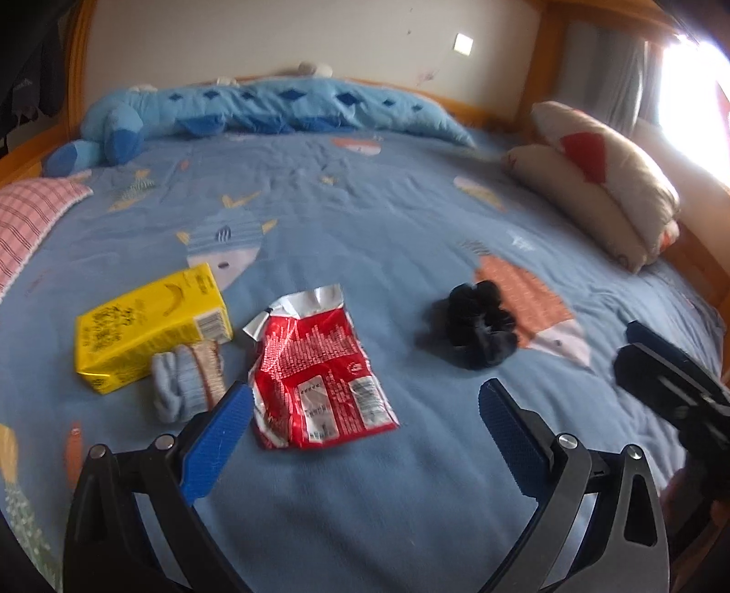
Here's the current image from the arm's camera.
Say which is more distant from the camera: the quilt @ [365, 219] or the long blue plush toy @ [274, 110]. Looks like the long blue plush toy.
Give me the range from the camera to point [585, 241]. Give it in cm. Approximately 50.0 cm.
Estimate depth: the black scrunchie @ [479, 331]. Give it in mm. Depth: 202 mm.
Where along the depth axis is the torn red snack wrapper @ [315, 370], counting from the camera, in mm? Somewhere near 172 mm.
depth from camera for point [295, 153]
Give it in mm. That's 555 mm.
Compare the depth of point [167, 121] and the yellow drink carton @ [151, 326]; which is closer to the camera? The yellow drink carton @ [151, 326], I think.
